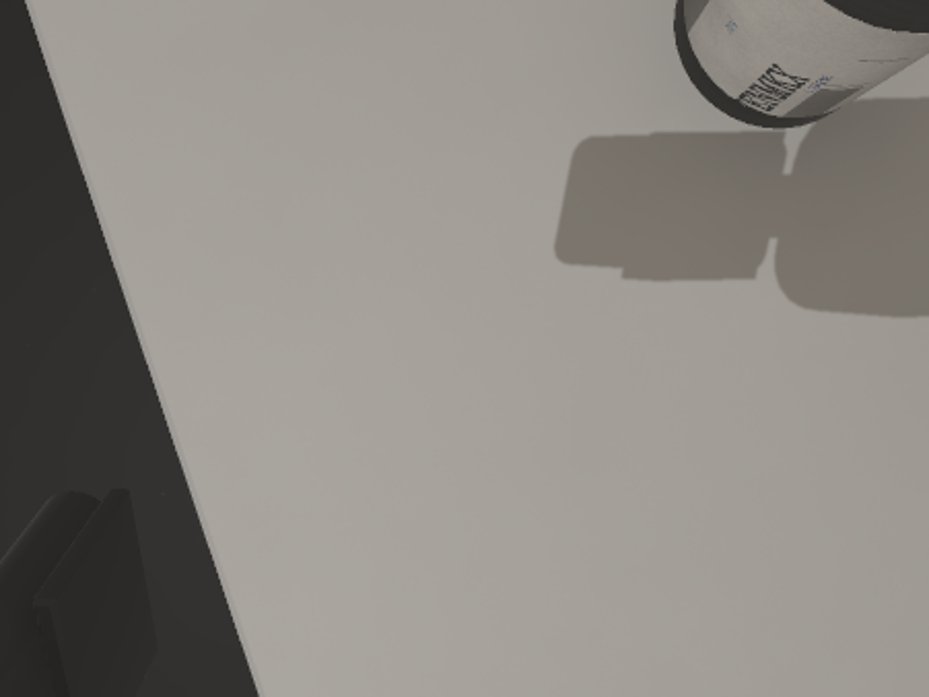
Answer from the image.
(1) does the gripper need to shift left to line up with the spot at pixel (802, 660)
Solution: no
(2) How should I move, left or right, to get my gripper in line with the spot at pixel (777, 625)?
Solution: right
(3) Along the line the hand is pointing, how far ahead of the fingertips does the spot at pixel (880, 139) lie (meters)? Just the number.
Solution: 0.152
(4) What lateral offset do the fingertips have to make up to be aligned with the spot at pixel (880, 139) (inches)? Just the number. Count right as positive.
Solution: 2.9
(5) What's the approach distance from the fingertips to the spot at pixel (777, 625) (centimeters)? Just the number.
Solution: 9.9
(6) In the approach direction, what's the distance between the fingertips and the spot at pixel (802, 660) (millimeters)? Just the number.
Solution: 96
